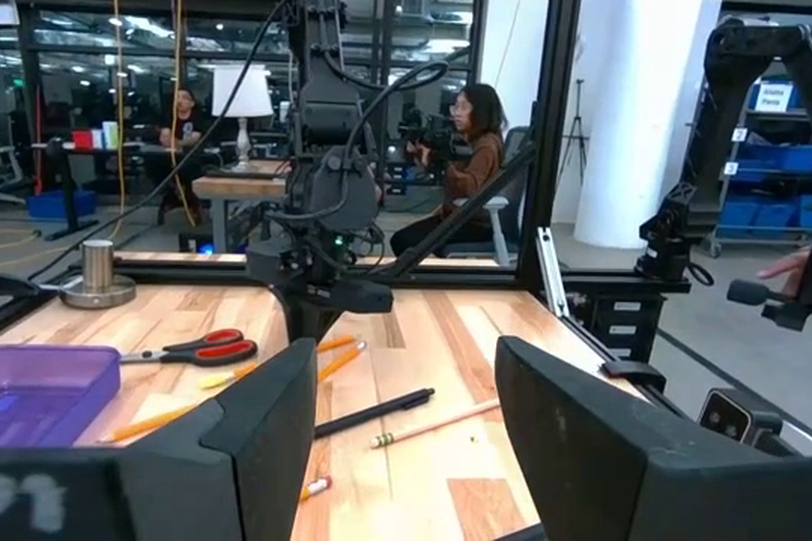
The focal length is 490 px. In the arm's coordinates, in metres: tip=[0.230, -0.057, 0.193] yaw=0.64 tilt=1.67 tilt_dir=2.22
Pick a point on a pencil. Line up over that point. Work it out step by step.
Pencil: pixel (388, 438)
Spot straight below the gripper: below the image
Error right in the image ~ 0.019 m
Error up in the image ~ 0.266 m
Image right, in the arm's axes = (cos(yaw), sin(yaw)) = (cos(0.64), sin(0.64)) = (0.802, 0.597)
Image up, in the arm's axes = (-sin(yaw), cos(yaw)) = (-0.597, 0.802)
Move = error right * image right + error up * image up = 0.019 * (0.802, 0.597) + 0.266 * (-0.597, 0.802) = (-0.144, 0.225) m
New position = tip + move = (0.230, -0.057) + (-0.144, 0.225) = (0.086, 0.168) m
Length of the move = sqrt((-0.144)**2 + 0.225**2) = 0.267 m
Lined up already (within 0.02 m)? 0.267 >= 0.02, so no
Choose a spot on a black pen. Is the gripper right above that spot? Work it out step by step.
Black pen: pixel (415, 398)
Spot straight below the gripper: below the image
Error right in the image ~ 0.046 m
Error up in the image ~ 0.325 m
Image right, in the arm's axes = (cos(yaw), sin(yaw)) = (cos(0.64), sin(0.64)) = (0.802, 0.597)
Image up, in the arm's axes = (-sin(yaw), cos(yaw)) = (-0.597, 0.802)
Move = error right * image right + error up * image up = 0.046 * (0.802, 0.597) + 0.325 * (-0.597, 0.802) = (-0.157, 0.288) m
New position = tip + move = (0.230, -0.057) + (-0.157, 0.288) = (0.073, 0.231) m
Length of the move = sqrt((-0.157)**2 + 0.288**2) = 0.328 m
Lined up (within 0.02 m)? 0.328 >= 0.02, so no
